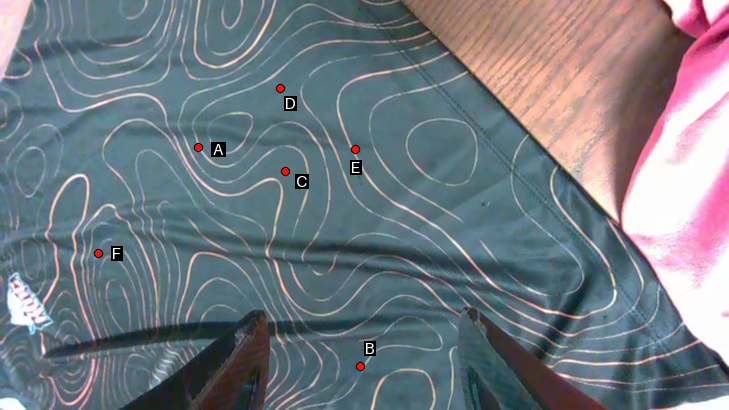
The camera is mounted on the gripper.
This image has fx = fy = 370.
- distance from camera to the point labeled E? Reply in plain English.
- About 244 mm from the camera.
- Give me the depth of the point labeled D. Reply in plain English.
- 255 mm or so.
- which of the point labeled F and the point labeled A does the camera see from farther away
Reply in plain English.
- I think the point labeled F.
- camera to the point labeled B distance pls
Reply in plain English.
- Roughly 274 mm.
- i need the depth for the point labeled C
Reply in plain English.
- Approximately 266 mm.
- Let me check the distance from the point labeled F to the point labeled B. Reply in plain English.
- Just about 277 mm.
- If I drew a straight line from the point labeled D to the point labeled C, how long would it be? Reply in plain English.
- Approximately 58 mm.
